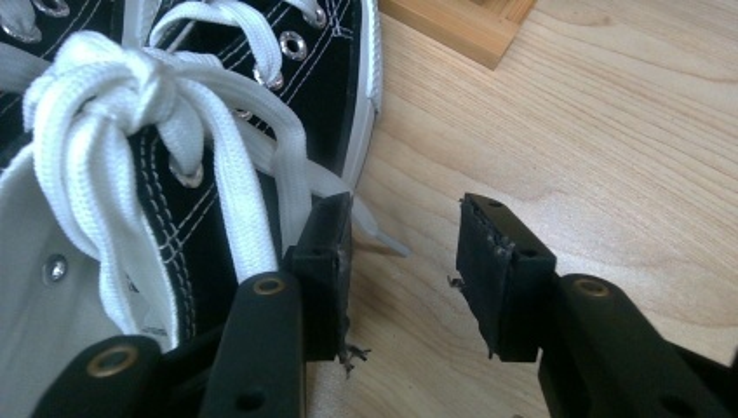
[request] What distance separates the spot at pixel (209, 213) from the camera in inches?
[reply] 3.4 inches
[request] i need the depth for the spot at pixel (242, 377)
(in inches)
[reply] 2.0 inches
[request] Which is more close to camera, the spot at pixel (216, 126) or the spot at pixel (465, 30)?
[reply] the spot at pixel (216, 126)
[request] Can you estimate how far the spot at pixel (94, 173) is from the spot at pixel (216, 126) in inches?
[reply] 1.0 inches
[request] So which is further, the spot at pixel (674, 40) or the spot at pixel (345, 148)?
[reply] the spot at pixel (674, 40)
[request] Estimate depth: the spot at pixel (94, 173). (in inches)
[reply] 2.5 inches
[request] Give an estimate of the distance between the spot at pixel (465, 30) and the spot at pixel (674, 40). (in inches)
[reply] 4.1 inches
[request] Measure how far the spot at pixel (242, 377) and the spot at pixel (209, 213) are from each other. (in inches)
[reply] 1.8 inches
